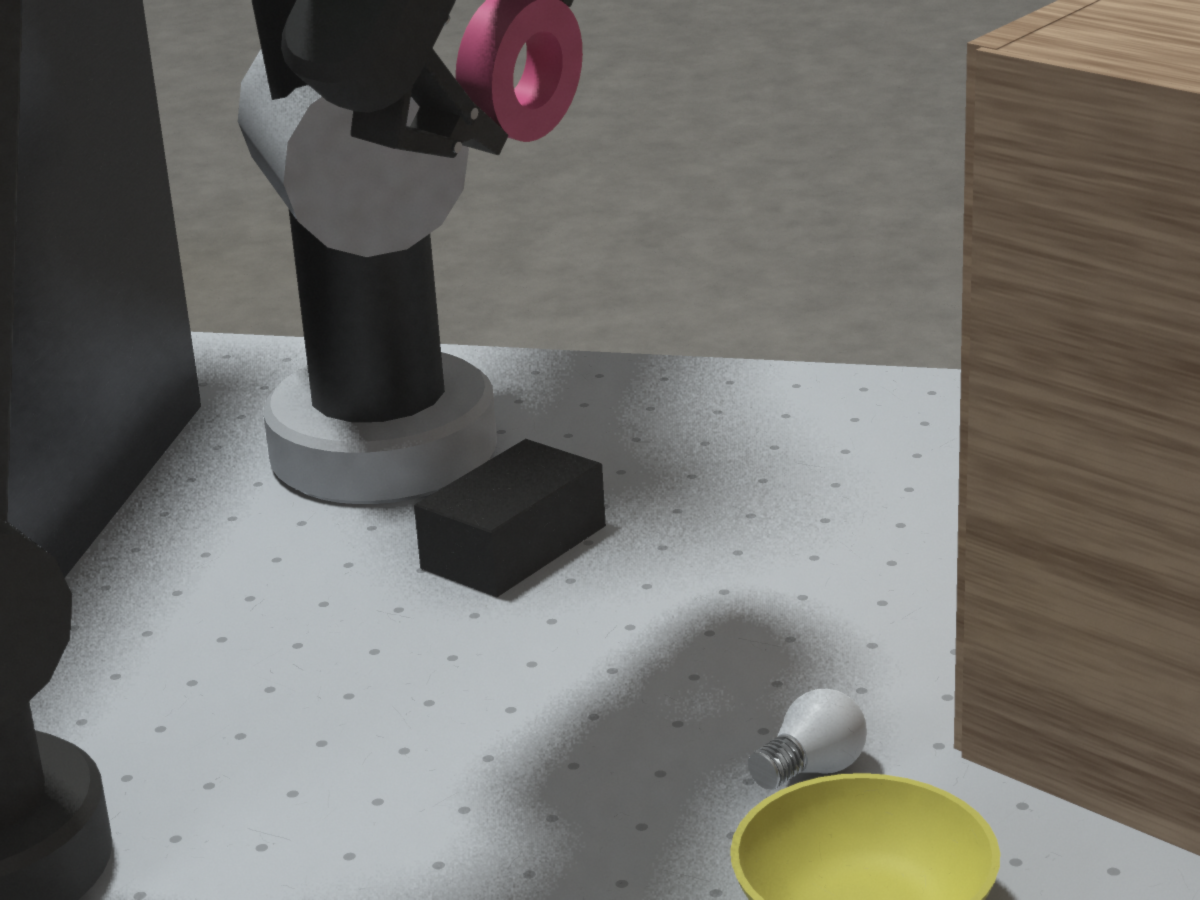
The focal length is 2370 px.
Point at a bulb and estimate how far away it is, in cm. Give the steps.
Position in the image: (811, 739)
Edge pixels: (756, 750), (864, 719)
Size in pixels = √((864 − 756)² + (750 − 719)²) = 112 px
Actual size ≈ 4.6 cm
Depth = focal length × actual size / size in pixels = 2370 × 4.6 / 112 = 97.3 cm
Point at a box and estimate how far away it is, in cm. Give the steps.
Position in the image: (510, 516)
Edge pixels: (424, 569), (601, 463)
Size in pixels = √((601 − 424)² + (569 − 463)²) = 206 px
Actual size ≈ 9.7 cm
Depth = focal length × actual size / size in pixels = 2370 × 9.7 / 206 = 111.6 cm
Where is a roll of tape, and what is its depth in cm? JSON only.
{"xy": [543, 69], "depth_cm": 97.8}
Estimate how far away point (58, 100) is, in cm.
109.5
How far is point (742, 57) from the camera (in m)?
4.162
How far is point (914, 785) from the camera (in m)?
0.893
